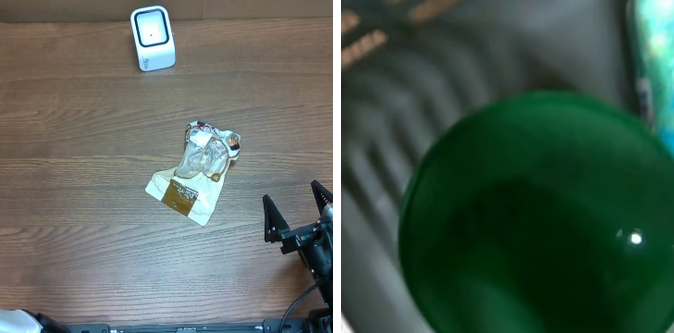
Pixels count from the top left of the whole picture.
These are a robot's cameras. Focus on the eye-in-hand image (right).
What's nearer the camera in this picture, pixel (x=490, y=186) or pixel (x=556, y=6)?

pixel (x=490, y=186)

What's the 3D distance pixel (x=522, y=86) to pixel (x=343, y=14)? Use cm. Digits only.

7.0

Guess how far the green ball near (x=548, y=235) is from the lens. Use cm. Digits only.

10.8

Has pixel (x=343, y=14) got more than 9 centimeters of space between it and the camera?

Yes.

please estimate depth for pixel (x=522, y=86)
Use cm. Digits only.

18.8

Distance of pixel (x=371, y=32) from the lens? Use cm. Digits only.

15.7

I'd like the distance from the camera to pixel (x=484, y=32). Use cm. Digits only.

18.6

